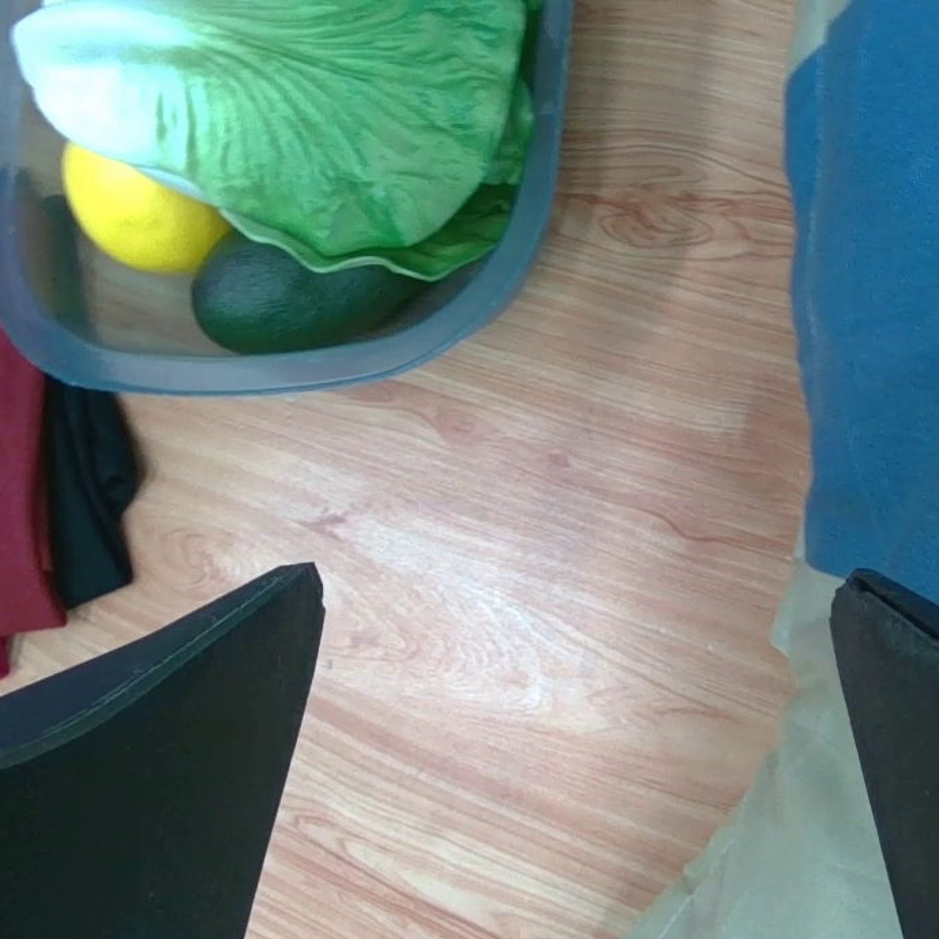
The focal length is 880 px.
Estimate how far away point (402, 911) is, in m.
0.367
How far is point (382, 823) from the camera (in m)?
0.372
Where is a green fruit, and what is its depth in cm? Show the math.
Location: (273, 308)
Endpoints: (194, 282), (378, 325)
Size in pixels = sqrt((378 - 194)^2 + (325 - 282)^2) = 189 px
True size: about 7.5 cm
Distance from the camera = focal length * true size / size in pixels = 880 * 7.5 / 189 = 34.9 cm
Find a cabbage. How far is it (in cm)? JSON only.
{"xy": [327, 111], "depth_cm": 26.9}
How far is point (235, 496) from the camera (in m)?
0.405
